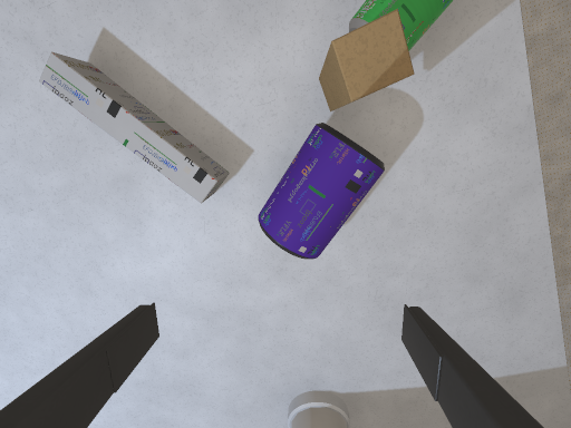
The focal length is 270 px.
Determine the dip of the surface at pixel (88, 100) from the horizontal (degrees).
0 degrees
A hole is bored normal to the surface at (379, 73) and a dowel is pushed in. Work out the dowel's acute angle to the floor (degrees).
90 degrees
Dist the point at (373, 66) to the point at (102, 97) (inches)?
9 inches
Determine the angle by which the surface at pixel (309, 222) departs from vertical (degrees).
87 degrees
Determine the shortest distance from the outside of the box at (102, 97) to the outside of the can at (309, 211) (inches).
2 inches
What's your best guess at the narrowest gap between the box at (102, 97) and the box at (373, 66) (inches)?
5 inches
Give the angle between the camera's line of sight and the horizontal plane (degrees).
71 degrees
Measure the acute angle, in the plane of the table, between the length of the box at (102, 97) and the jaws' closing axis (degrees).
41 degrees
